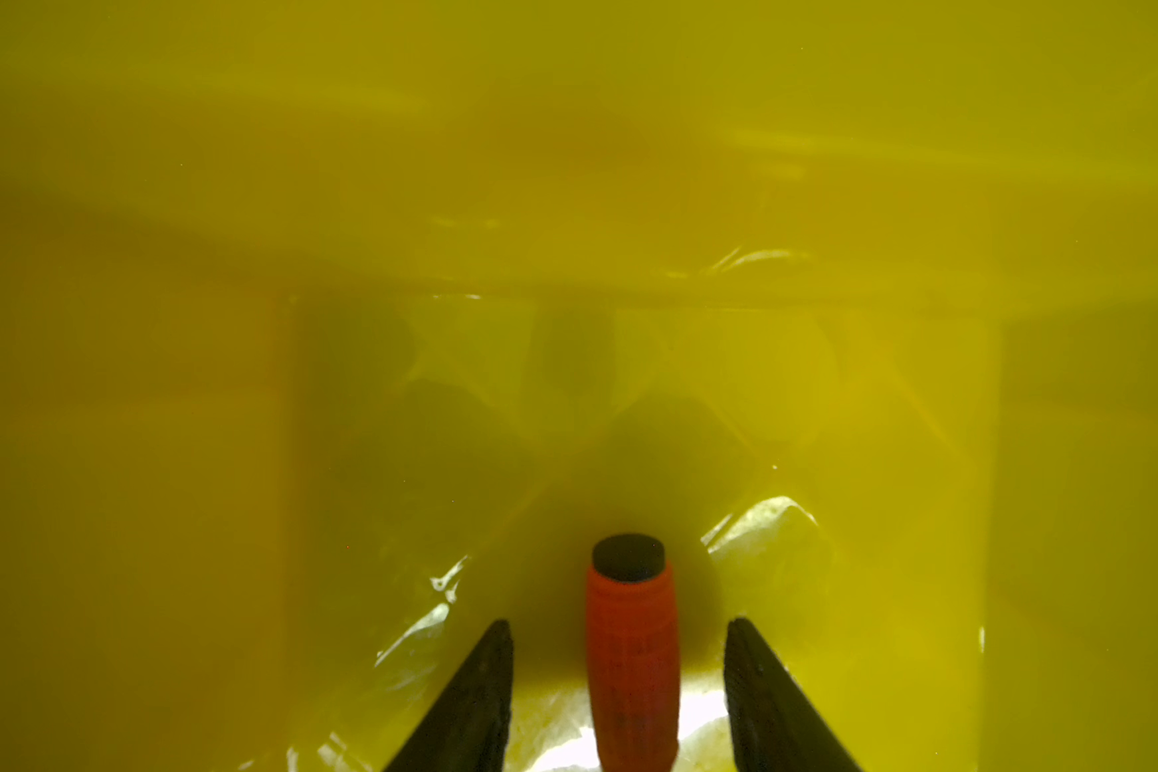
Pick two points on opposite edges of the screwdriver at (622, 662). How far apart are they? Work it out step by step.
Physical size ~ 1.8 cm
Opposite edges: (586, 663), (680, 661)
Apparent size = sqrt((680 - 586)**2 + (663 - 661)**2) = 94 px
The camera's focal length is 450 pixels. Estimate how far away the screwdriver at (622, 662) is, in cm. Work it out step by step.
Depth = focal length * physical size / apparent size = 450 * 1.8 / 94 = 8.6 cm
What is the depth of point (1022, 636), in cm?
10.5
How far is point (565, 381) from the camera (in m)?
0.097
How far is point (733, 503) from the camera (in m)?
0.104
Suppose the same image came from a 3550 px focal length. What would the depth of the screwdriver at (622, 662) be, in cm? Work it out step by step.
Depth = focal length * physical size / apparent size = 3550 * 1.8 / 94 = 68.0 cm
